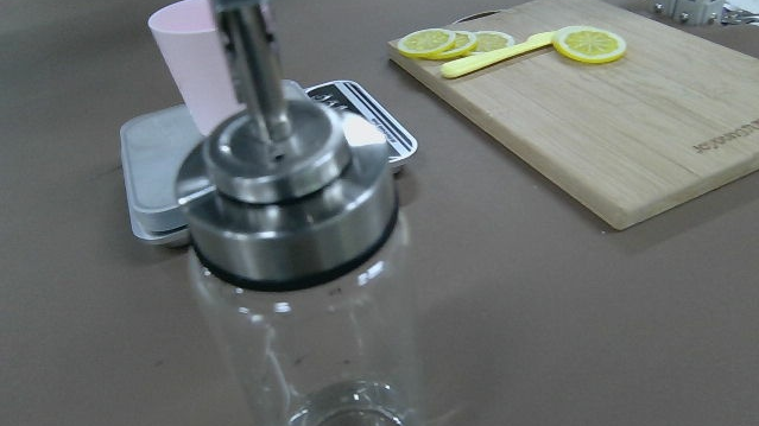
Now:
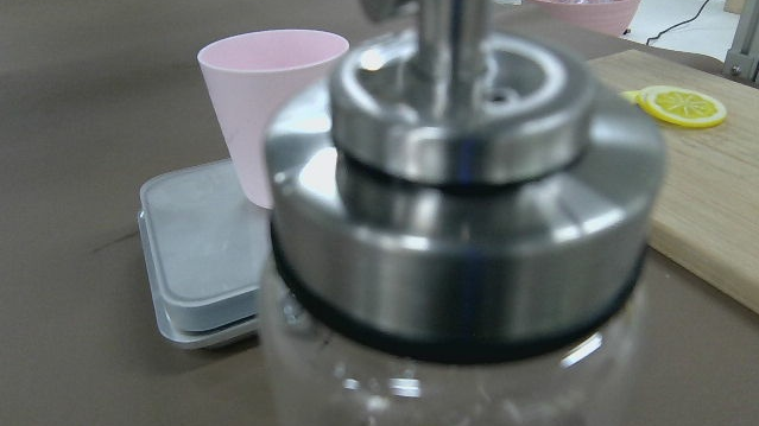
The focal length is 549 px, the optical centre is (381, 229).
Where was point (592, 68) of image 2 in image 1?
[525, 11]
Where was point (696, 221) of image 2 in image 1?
[564, 142]
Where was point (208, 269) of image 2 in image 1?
[167, 187]
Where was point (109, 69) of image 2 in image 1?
[103, 23]
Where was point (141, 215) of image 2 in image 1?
[122, 149]
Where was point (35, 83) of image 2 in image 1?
[38, 39]
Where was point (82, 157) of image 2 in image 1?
[80, 104]
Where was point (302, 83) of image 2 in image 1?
hidden
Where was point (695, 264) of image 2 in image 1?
[555, 176]
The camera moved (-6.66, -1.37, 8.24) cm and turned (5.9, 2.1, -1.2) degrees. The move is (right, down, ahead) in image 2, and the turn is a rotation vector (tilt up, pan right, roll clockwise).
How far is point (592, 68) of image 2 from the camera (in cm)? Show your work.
Same point in image 1: (525, 11)
Lens distortion: small
Without the rotation = (525, 11) rotated by (-5.9, -2.1, 1.2) degrees = (503, 78)
Disparity in x = 503 − 592 = -89 px
Pixels from centre = 503 − 381 = 122 px
Depth = (focal length × move right − pixels from centre × move ahead) / disparity = (549 × (-6.66) − 122 × 8.24) / (-89) = (-3656.34 − 1005.28) / (-89) = -4661.62 / (-89) = 52.4 cm
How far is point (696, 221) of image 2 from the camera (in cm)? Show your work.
Same point in image 1: (564, 142)
Lens distortion: small
Without the rotation = (564, 142) rotated by (-5.9, -2.1, 1.2) degrees = (541, 203)
Disparity in x = 541 − 696 = -155 px
Pixels from centre = 541 − 381 = 160 px
Depth = (focal length × move right − pixels from centre × move ahead) / disparity = (549 × (-6.66) − 160 × 8.24) / (-155) = (-3656.34 − 1318.4) / (-155) = -4974.74 / (-155) = 32.1 cm
